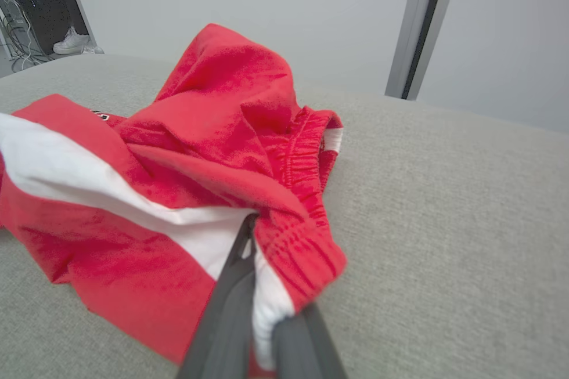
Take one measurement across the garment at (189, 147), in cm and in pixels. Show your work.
Real size ≈ 16.0 cm
Edge pixels: (86, 305), (258, 45)
Size in pixels = √((258 - 86)² + (305 - 45)²) = 312 px
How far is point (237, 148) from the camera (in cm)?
13.3
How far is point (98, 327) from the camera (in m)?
0.143
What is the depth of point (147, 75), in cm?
38.9
